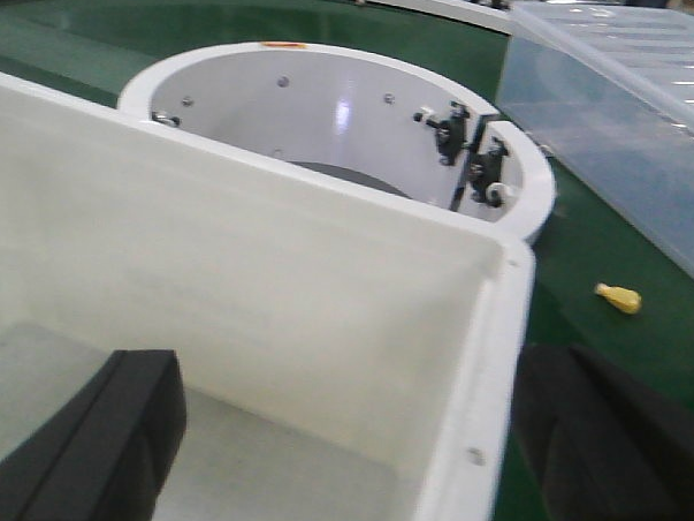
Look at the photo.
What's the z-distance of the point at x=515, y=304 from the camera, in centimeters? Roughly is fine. It's 27 centimeters away.
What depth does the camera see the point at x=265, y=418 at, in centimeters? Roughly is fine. It's roughly 46 centimeters from the lens.
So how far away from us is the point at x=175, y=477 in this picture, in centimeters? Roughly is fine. 41 centimeters, roughly.
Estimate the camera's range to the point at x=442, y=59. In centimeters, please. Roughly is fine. It's roughly 124 centimeters from the lens.
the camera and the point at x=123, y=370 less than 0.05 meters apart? No
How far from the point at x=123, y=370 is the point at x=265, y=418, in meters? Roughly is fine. The distance is about 0.37 meters.
